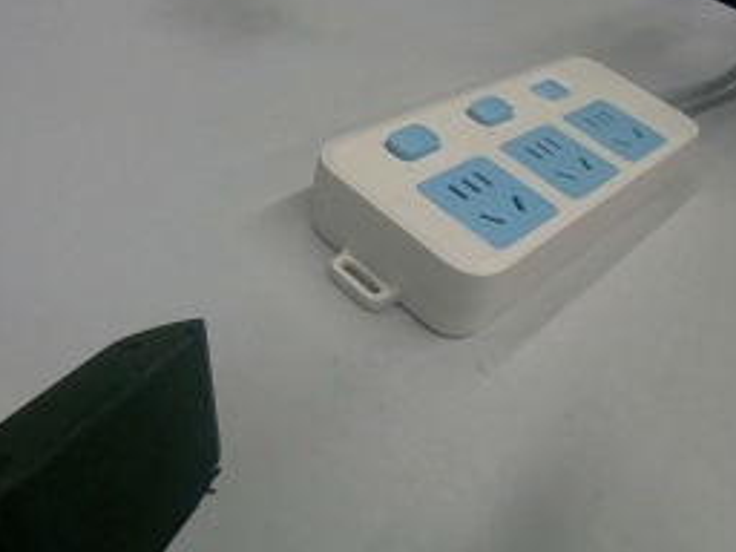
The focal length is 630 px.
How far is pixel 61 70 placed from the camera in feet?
0.842

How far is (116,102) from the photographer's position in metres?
0.248

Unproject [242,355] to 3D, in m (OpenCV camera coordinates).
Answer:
(-0.033, 0.022, 0.175)

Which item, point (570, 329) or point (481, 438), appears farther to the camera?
point (570, 329)

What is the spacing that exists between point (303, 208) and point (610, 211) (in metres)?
0.109

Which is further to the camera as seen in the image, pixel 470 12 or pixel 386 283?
pixel 470 12

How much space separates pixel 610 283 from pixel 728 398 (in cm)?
5.6

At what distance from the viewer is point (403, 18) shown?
1.127 feet

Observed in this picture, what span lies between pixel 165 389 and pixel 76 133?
0.598ft

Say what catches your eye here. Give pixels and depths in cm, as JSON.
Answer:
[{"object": "strip", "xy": [513, 194], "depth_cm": 19.6}]

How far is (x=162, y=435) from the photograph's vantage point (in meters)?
0.077

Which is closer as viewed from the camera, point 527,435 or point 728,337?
point 527,435

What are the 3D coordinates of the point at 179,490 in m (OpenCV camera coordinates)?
(-0.023, 0.027, 0.080)

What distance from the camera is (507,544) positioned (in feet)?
0.478

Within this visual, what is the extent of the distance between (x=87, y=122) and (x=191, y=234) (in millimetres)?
67

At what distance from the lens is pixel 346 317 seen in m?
0.189

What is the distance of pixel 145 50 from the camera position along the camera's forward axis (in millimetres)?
276

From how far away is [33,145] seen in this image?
0.224 metres
